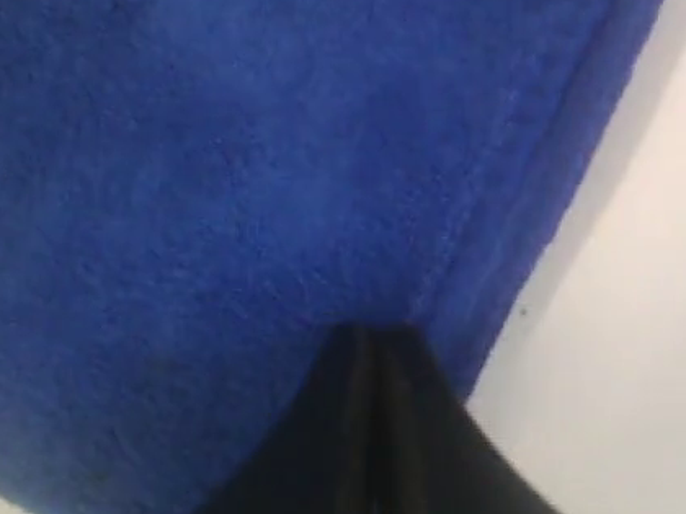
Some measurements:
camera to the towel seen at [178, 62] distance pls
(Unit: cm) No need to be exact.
13

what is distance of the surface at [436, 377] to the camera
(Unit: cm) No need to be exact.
10

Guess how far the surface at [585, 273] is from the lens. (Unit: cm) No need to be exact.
13

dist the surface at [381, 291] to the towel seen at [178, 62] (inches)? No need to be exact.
2

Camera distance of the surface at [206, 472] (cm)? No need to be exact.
14

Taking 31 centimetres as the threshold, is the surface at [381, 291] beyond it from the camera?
no

